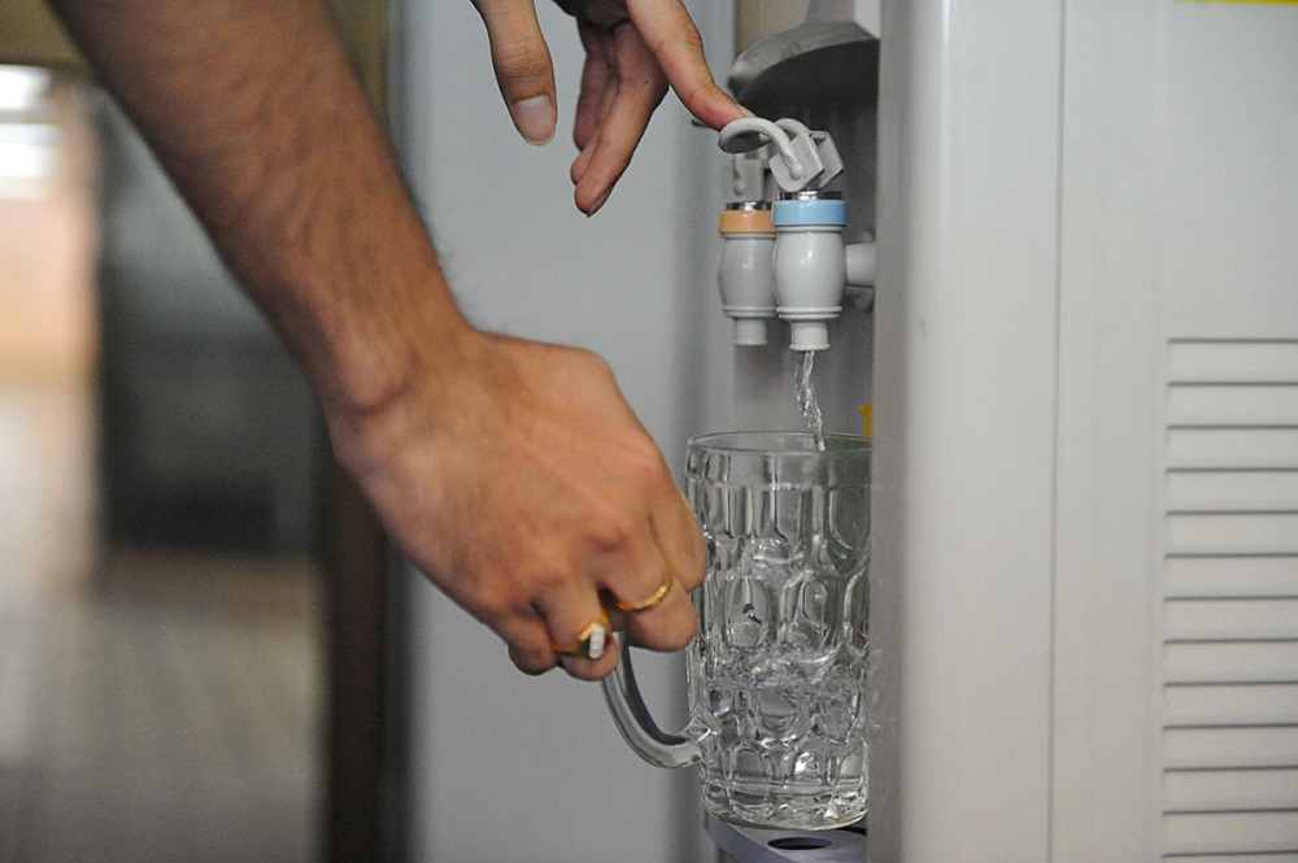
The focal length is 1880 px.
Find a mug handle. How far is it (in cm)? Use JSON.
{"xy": [641, 718], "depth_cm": 64.4}
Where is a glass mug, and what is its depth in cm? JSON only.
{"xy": [771, 635], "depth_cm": 69.7}
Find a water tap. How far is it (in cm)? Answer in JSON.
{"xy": [796, 236], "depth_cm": 69.1}
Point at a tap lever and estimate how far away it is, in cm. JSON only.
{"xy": [788, 151], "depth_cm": 67.2}
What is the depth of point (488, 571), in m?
0.589
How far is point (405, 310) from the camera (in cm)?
59.6
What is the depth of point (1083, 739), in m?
0.607
